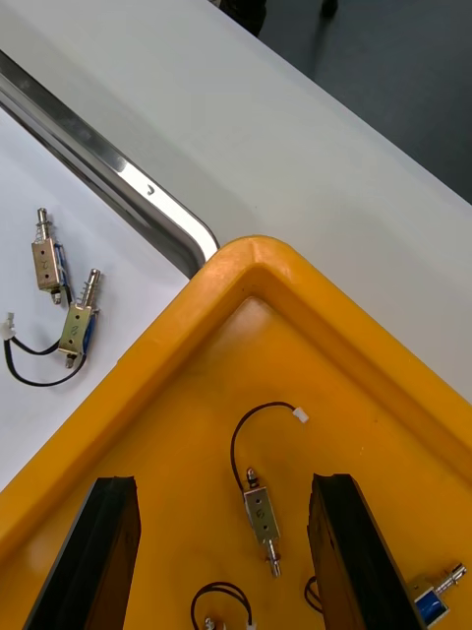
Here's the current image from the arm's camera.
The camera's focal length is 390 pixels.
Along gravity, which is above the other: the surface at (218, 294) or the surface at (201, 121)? The surface at (218, 294)
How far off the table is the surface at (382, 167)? Approximately 0.0 cm
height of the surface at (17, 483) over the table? Approximately 7.0 cm
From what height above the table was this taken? Approximately 24.8 cm
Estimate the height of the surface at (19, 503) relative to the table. Approximately 6.9 cm
